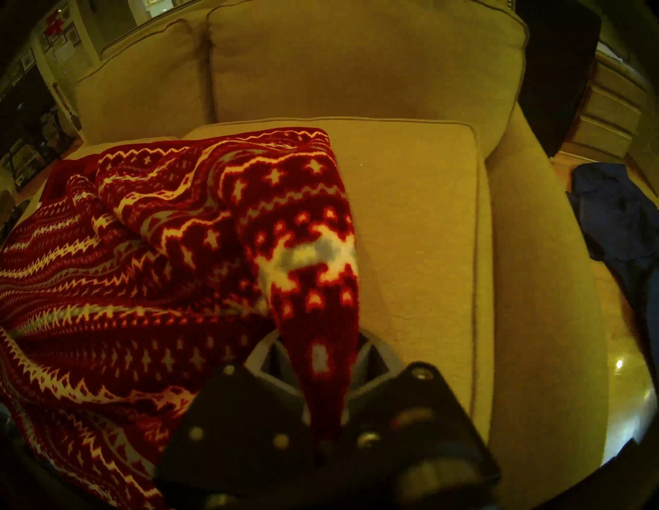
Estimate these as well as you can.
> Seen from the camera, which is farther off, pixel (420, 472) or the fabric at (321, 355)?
the fabric at (321, 355)
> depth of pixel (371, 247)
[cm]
It's roughly 27.9 centimetres from the lens.
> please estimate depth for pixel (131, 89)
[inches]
Around 20.9 inches.
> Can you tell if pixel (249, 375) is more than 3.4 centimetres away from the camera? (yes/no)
yes
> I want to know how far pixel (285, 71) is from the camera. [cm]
It's 42.6 centimetres away.
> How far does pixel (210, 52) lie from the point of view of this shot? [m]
0.491 metres, roughly.
